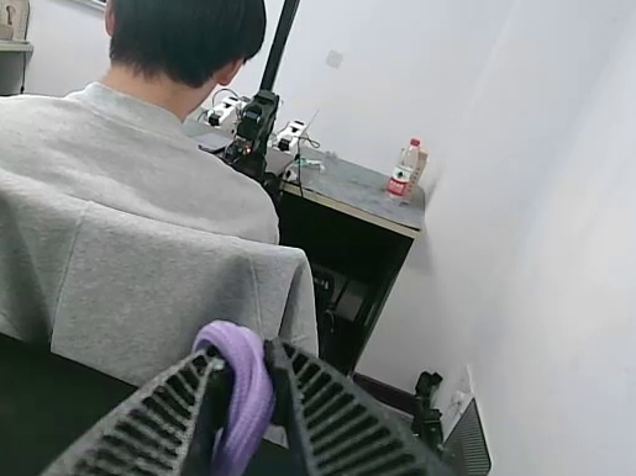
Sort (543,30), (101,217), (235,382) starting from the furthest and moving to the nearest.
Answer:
(543,30) → (101,217) → (235,382)

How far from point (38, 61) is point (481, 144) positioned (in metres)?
1.953

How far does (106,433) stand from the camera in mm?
92

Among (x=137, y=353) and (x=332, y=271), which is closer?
(x=137, y=353)

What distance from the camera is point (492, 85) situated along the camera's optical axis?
211.8cm

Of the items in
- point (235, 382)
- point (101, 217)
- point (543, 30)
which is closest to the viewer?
point (235, 382)

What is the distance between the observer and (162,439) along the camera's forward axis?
0.309ft

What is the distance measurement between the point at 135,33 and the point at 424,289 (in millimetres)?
1760

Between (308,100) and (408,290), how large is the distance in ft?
2.851

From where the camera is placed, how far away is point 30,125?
25.50 inches

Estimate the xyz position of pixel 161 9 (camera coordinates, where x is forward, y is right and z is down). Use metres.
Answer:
(0.676, -0.191, -0.278)

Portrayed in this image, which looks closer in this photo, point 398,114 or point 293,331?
point 293,331

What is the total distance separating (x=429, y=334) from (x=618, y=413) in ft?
4.276

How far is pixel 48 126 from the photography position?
0.653 meters

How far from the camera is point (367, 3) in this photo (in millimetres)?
2135

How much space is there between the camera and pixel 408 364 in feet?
7.844

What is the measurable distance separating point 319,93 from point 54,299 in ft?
5.855

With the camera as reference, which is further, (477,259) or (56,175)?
(477,259)

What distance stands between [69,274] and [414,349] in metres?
1.931

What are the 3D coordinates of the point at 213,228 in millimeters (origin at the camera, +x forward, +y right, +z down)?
(700, -133, -12)

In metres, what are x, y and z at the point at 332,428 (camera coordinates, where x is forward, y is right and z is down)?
(0.097, 0.003, 0.033)

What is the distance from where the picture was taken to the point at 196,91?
755 millimetres

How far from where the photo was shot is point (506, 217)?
2090 mm
